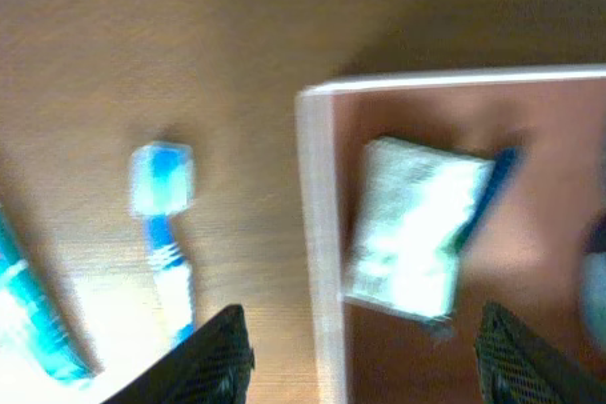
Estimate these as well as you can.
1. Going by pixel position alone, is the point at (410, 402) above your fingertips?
no
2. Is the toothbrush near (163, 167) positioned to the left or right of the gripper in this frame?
left
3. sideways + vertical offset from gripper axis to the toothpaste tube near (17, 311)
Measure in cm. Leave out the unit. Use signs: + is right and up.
(-20.0, -10.8)
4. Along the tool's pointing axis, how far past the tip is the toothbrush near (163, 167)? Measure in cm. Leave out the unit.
13.7
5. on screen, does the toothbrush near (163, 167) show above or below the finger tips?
above
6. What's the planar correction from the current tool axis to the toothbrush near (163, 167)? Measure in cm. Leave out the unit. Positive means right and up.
(-10.8, -2.6)
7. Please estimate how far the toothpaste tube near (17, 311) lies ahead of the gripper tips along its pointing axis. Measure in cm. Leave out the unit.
11.5
